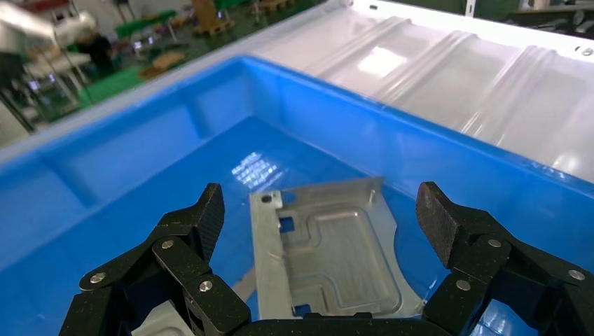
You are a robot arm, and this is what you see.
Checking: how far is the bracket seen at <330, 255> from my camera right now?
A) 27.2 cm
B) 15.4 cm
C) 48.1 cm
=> A
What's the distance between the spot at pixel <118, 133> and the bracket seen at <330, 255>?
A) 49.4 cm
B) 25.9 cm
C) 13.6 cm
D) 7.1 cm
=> B
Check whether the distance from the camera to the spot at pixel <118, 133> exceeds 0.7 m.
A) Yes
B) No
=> B
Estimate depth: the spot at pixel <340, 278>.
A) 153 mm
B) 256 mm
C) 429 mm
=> B
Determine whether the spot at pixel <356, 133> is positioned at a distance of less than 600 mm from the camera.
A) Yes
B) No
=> A
